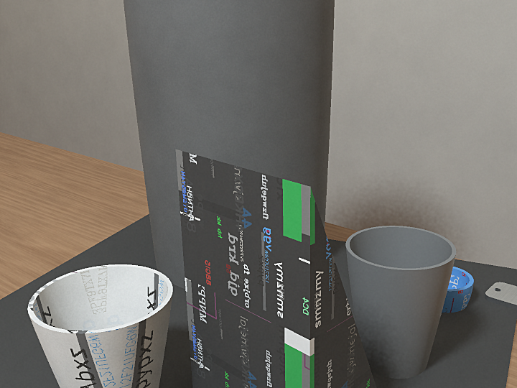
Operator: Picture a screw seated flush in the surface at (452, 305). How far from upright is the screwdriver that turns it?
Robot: 79 deg
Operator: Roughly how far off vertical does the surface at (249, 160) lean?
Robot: 2 deg
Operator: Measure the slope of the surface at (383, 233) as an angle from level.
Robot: 84 deg
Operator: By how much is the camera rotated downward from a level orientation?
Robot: 19 deg
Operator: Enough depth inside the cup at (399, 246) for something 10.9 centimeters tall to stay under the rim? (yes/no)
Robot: no
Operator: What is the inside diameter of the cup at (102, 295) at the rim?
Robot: 5.5 centimeters
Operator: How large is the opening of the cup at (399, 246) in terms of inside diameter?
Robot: 4.6 centimeters
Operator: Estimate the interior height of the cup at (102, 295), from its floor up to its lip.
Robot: 5.1 centimeters
